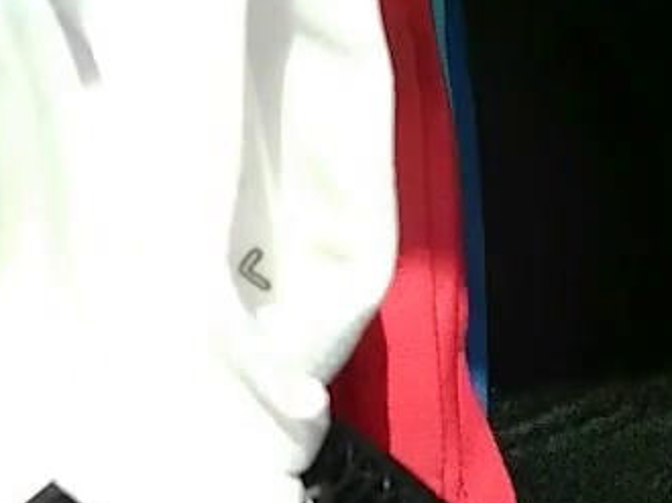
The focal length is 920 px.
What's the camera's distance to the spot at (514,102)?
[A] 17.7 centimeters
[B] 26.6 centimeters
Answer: B
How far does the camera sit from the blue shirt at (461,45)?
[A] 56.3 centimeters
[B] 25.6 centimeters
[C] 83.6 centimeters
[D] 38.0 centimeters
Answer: B
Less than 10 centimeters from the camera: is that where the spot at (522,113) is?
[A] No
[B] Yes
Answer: A
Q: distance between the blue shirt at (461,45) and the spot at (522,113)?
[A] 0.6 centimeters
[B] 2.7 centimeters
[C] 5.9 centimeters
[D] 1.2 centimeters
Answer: B
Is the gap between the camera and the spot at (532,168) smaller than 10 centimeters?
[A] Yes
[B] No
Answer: B
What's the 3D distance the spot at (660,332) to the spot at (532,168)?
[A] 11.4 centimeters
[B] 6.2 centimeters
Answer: B
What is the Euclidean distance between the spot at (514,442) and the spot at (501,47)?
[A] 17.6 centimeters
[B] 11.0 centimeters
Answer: B
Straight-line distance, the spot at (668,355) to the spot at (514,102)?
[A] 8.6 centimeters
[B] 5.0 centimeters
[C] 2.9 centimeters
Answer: A
